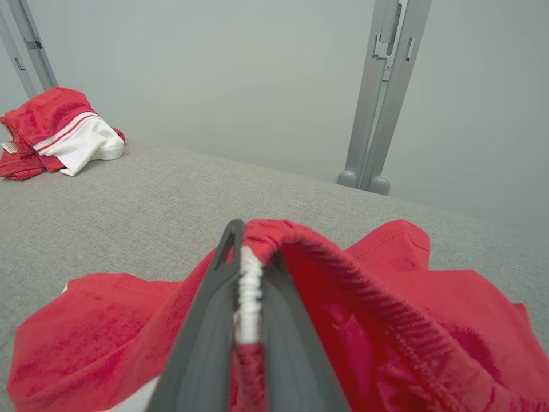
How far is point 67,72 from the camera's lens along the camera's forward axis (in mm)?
805

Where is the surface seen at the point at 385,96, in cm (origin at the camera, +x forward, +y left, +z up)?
(54.7, -20.3, 20.2)

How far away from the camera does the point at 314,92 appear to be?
58.5 centimetres

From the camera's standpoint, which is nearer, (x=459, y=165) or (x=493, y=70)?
(x=493, y=70)

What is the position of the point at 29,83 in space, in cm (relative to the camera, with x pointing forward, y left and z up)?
(75.3, 74.3, 37.5)

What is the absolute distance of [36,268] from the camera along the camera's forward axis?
0.770ft

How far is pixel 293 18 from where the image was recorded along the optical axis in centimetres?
52.2

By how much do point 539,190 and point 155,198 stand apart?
638 mm

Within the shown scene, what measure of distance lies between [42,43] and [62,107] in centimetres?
64.6

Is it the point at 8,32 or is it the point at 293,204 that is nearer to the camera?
the point at 293,204

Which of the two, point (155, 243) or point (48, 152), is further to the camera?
point (48, 152)

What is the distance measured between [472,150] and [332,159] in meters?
0.248

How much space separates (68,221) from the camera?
0.940ft

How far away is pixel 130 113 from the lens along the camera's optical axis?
80.3 centimetres

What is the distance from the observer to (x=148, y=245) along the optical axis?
0.854 ft

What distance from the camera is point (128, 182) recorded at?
35.2cm

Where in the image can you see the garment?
(386, 320)

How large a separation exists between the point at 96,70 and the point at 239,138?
1.608 feet
